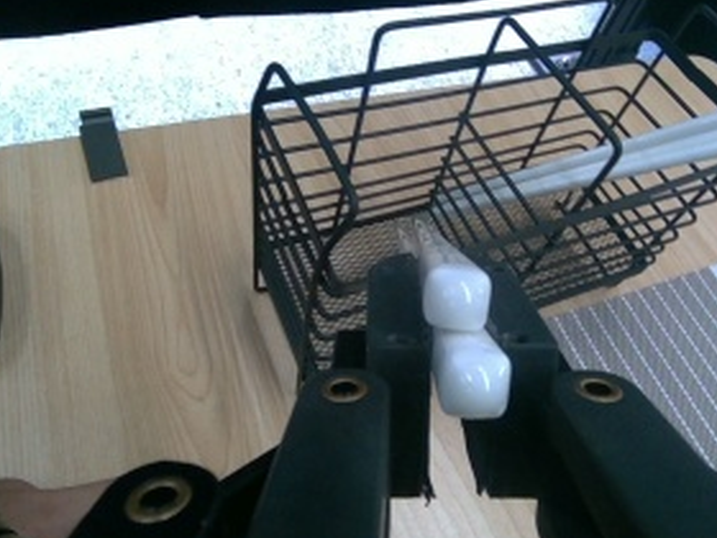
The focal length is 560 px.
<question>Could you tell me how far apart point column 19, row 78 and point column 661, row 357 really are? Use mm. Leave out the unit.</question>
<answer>1364</answer>
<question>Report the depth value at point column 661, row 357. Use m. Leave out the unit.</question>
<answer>0.310</answer>
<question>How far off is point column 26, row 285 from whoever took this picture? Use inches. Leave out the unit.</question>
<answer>11.2</answer>
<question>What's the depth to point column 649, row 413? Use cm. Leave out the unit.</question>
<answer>6.4</answer>
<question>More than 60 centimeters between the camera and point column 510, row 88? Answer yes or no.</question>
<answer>no</answer>
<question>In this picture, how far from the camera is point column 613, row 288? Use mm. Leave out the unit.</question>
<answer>334</answer>
